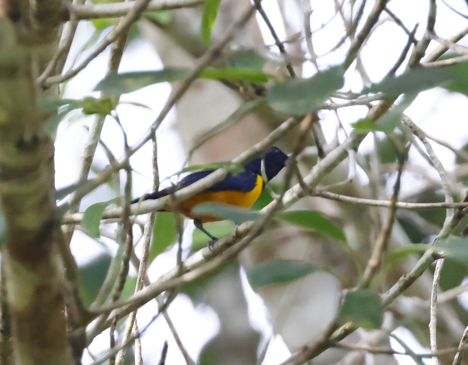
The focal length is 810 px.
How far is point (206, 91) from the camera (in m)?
0.56
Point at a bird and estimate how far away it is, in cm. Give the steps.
Pixel: (224, 188)
Opposite edges: (131, 202), (286, 161)
Apparent span = √((286 - 131)² + (202 - 161)²) = 160 px
Physical span ≈ 10.8 cm
Distance = focal length · physical span / apparent span = 810 · 10.8 / 160 = 54.7 cm
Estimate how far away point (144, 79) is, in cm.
27.6
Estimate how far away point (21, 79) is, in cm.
26.1
